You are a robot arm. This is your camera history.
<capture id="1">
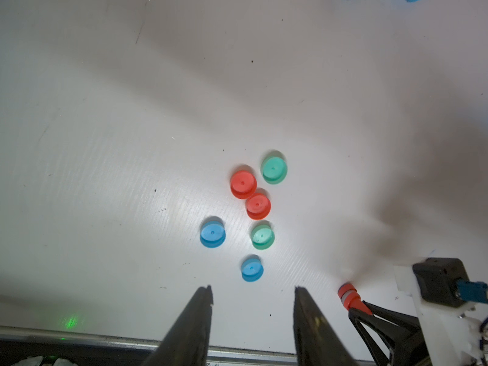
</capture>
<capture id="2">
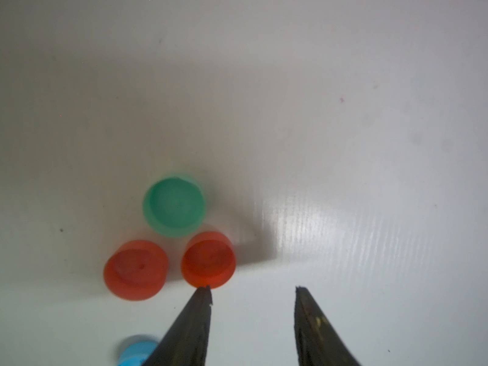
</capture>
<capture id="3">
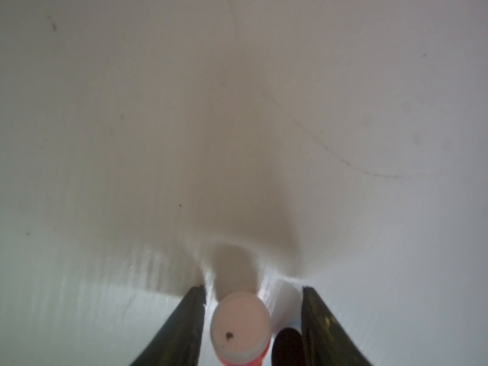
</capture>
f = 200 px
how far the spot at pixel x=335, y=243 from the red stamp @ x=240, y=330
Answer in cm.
5.8 centimetres
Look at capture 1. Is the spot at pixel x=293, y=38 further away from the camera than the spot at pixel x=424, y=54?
no
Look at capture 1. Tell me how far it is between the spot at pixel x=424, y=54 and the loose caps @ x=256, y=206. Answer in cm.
22.6 centimetres
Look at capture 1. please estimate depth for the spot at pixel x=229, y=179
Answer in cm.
20.1 centimetres
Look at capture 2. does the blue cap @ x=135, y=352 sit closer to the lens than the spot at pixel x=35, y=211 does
no
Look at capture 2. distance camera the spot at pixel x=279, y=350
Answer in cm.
13.4 centimetres
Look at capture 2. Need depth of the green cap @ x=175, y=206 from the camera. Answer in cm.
9.7 centimetres
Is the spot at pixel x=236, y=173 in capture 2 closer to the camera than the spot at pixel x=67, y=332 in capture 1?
yes
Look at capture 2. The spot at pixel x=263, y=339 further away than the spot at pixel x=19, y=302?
yes
